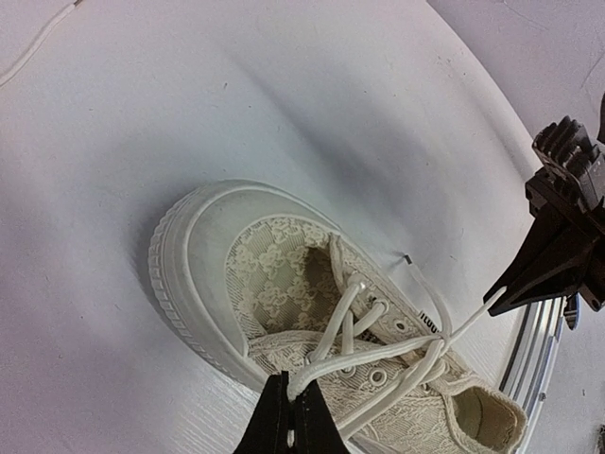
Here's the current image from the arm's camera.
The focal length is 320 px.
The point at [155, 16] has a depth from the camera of 20.6 centimetres.
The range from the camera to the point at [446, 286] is 25.2 centimetres.
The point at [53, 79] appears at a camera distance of 15.9 centimetres.
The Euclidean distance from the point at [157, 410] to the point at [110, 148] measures 15.0 centimetres.
